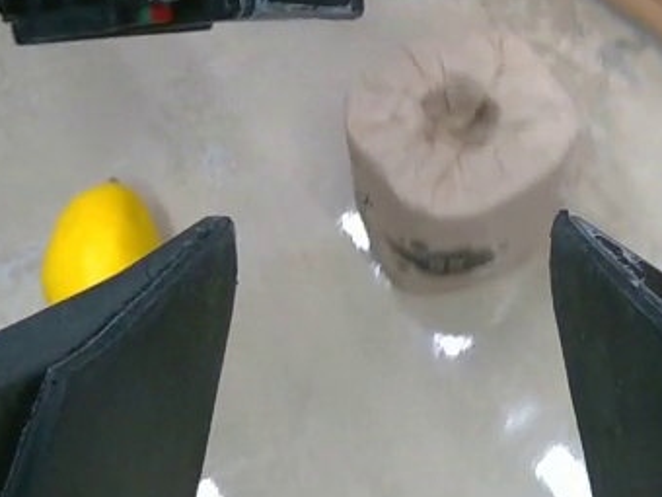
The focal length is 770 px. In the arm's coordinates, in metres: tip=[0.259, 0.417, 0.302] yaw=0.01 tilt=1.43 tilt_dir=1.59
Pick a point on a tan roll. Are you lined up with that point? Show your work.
Tan roll: at (462, 127)
Where the gripper would land if it went straight down: (437, 466)
Gap right in the image ~ 0.019 m
Gap up in the image ~ 0.131 m
Image right, in the arm's axes = (cos(yaw), sin(yaw)) = (cos(0.01), sin(0.01)) = (1.000, 0.010)
Image up, in the arm's axes = (-sin(yaw), cos(yaw)) = (-0.010, 1.000)
Move = gap right * image right + gap up * image up = 0.019 * (1.000, 0.010) + 0.131 * (-0.010, 1.000) = (0.018, 0.131) m
Target = tip + move = (0.259, 0.417) + (0.018, 0.131) = (0.277, 0.548) m
Distance to move = sqrt(0.018**2 + 0.131**2) = 0.132 m
Lined up (within 0.02 m)? 0.132 >= 0.02, so no
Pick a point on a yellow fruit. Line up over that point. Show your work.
Yellow fruit: at (106, 227)
Where the gripper would land if it went straight down: (437, 466)
Gap right in the image ~ -0.173 m
Gap up in the image ~ 0.113 m
Image right, in the arm's axes = (cos(yaw), sin(yaw)) = (cos(0.01), sin(0.01)) = (1.000, 0.010)
Image up, in the arm's axes = (-sin(yaw), cos(yaw)) = (-0.010, 1.000)
Move = gap right * image right + gap up * image up = -0.173 * (1.000, 0.010) + 0.113 * (-0.010, 1.000) = (-0.174, 0.111) m
Target = tip + move = (0.259, 0.417) + (-0.174, 0.111) = (0.085, 0.528) m
Distance to move = sqrt((-0.174)**2 + 0.111**2) = 0.206 m
Lined up before the move (within 0.02 m)? 0.206 >= 0.02, so no
